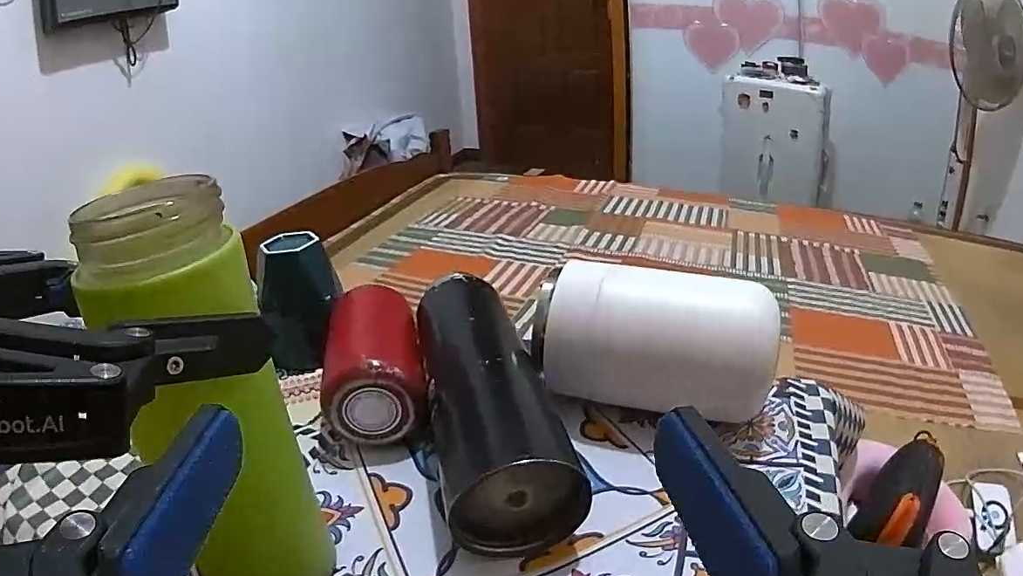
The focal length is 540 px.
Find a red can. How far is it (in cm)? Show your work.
Location: (375, 378)
Endpoints: (323, 364), (422, 364)
Size in the image = 422 − 323 = 99 px
Real size ≈ 5.4 cm
Distance from the camera = focal length × real size ÷ size in the image = 540 × 5.4 ÷ 99 = 29.5 cm
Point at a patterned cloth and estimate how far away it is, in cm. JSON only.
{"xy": [869, 323], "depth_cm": 64.4}
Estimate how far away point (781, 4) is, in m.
1.536
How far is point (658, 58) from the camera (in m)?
1.877
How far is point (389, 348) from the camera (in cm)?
29.7
